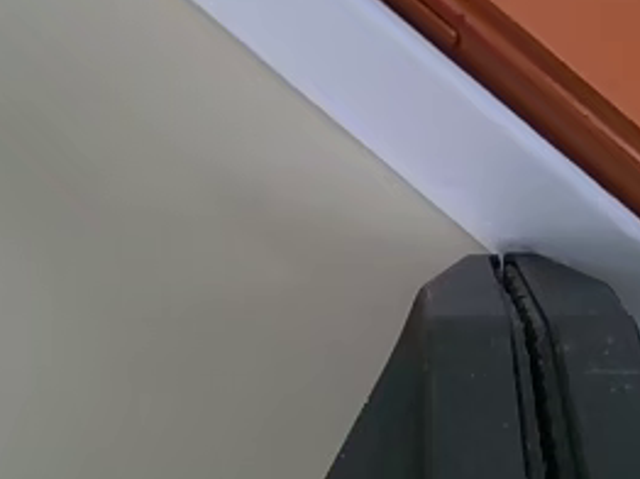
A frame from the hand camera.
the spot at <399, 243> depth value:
10.1 centimeters
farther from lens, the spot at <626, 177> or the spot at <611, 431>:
the spot at <626, 177>
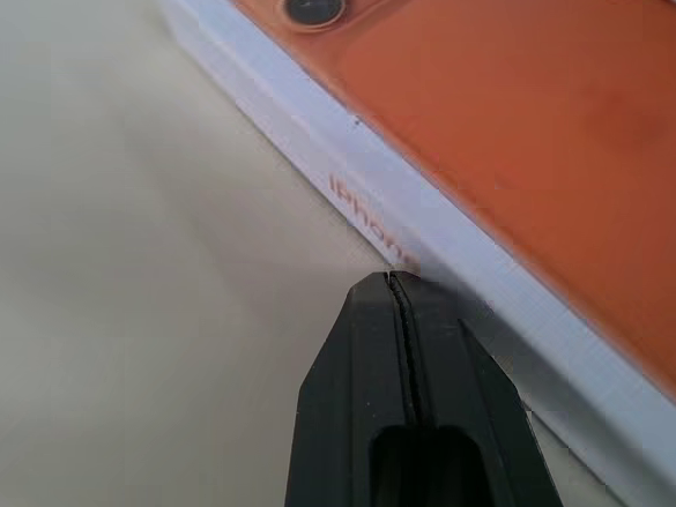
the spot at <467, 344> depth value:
6.5 centimeters
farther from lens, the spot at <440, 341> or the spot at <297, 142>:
the spot at <297, 142>
